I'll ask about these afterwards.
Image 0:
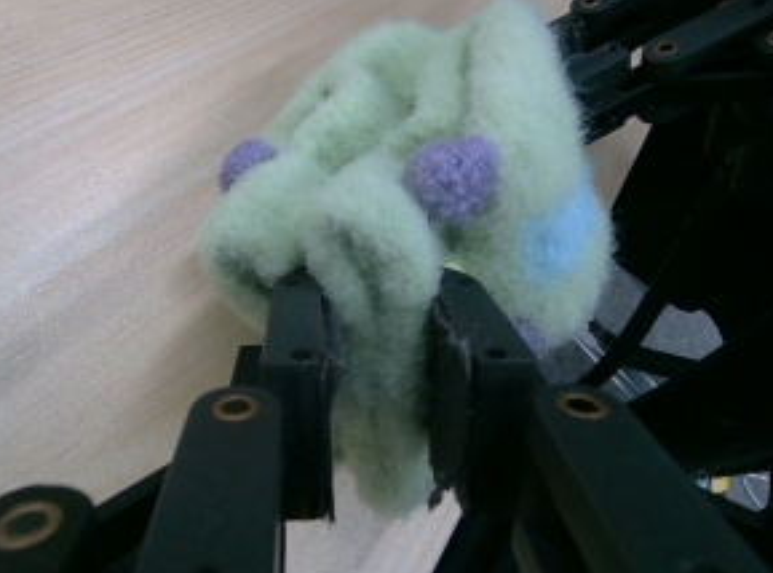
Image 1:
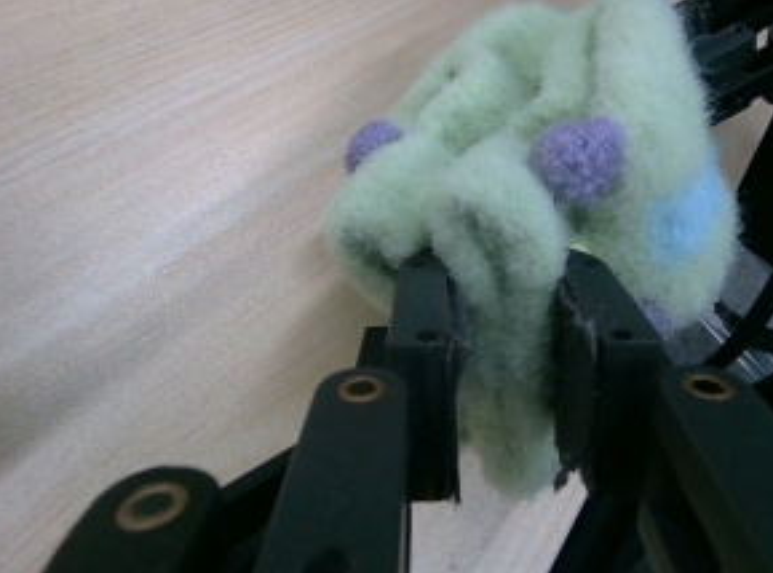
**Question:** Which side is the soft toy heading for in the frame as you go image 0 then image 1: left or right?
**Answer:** right

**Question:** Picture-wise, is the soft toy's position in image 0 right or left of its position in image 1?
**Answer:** left

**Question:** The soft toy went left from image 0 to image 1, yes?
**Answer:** no

